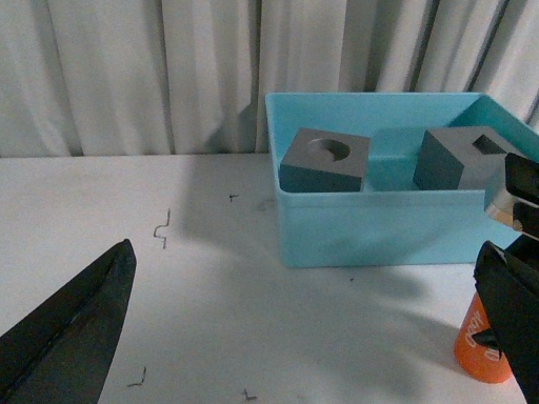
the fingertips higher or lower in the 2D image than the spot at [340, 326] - Higher
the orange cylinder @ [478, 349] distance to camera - 12.8 inches
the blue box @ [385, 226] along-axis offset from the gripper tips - 9.4 inches
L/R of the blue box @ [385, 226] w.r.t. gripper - Right
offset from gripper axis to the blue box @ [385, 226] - Right: 4.5 inches and down: 7.5 inches
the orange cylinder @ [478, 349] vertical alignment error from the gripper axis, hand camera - Down: 8.8 inches
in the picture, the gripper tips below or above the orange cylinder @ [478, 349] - Above
